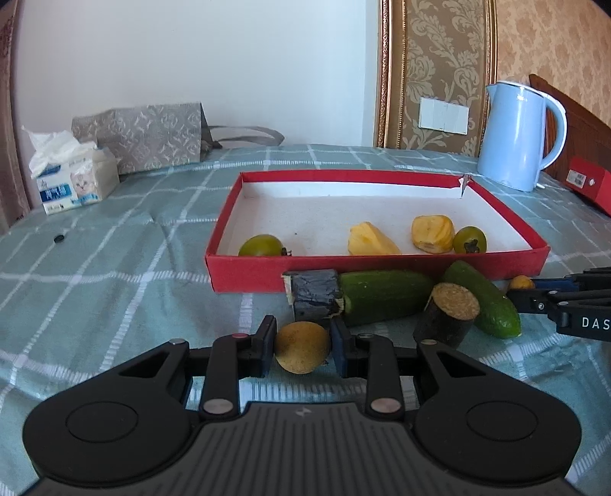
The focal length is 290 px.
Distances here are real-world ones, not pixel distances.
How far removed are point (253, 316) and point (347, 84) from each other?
0.75 meters

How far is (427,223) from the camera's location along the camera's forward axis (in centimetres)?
25.7

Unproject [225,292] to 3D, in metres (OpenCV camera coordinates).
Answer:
(-0.057, 0.028, 0.205)

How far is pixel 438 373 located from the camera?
0.233ft

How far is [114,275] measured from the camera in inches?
8.54

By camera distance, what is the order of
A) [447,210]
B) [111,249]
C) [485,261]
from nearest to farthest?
[485,261]
[111,249]
[447,210]

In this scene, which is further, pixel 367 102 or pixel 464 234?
pixel 367 102

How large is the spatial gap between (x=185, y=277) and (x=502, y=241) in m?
0.33

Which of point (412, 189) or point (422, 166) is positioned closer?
point (412, 189)

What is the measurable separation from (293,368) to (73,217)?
40.5 cm

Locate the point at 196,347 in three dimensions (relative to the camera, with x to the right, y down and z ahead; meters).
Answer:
(-0.065, 0.057, 0.161)

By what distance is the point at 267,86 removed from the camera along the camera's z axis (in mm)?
685

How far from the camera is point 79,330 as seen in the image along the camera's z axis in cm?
16.0

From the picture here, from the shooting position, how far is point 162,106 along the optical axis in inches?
16.72

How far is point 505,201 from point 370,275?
15.71 inches

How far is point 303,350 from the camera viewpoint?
0.13 metres

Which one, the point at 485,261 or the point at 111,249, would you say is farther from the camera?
the point at 111,249

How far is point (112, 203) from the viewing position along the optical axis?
1.183ft

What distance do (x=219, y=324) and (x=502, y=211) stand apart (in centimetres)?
32.9

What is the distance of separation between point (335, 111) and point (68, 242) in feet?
2.40

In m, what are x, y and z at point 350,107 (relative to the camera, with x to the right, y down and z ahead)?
(0.137, -0.426, 0.739)

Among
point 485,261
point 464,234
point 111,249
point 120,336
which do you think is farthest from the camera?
point 111,249

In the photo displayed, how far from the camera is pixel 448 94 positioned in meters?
0.65
